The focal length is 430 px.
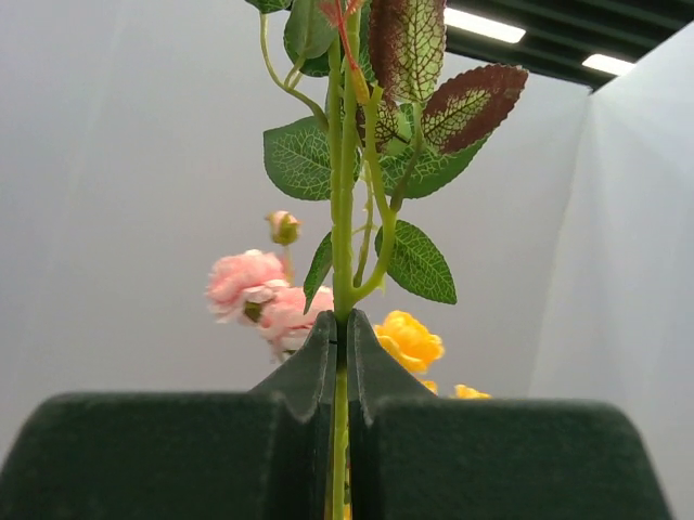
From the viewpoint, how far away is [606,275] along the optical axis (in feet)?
1.94

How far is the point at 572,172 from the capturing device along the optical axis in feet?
2.38

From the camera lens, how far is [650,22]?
195.1 cm

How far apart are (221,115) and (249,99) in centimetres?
5.3

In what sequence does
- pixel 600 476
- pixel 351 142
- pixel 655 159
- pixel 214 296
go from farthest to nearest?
1. pixel 655 159
2. pixel 214 296
3. pixel 351 142
4. pixel 600 476

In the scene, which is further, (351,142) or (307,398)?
(351,142)

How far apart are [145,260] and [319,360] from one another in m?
0.68

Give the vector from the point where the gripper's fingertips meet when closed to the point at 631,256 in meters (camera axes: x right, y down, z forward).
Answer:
(0.372, -0.030, 0.400)

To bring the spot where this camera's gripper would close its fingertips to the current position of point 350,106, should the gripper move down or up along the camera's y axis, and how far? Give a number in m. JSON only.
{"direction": "up", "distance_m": 0.064}

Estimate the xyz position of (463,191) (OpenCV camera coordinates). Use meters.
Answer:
(0.195, -0.124, 0.713)

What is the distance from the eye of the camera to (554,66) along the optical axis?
83.99 inches

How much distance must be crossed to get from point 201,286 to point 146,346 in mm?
128

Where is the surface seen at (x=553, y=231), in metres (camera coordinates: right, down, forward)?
(0.350, -0.057, 0.720)

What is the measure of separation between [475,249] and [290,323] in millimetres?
464

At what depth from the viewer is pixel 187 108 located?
690 mm

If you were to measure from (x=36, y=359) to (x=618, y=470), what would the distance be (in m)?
0.83

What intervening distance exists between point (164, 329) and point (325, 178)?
0.63m

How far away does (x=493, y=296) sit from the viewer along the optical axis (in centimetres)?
71.2

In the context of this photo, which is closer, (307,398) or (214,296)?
(307,398)

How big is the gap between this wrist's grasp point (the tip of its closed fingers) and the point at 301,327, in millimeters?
192

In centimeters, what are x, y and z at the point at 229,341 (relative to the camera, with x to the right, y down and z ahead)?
(-19.2, 12.5, 69.1)

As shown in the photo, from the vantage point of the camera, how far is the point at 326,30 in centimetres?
12.7

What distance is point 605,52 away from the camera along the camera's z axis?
2.07m

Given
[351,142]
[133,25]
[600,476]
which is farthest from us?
[133,25]

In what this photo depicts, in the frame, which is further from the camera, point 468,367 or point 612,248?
point 468,367

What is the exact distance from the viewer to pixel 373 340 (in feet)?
0.37

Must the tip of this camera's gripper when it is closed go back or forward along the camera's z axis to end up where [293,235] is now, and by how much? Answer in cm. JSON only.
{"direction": "forward", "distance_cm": 24.2}
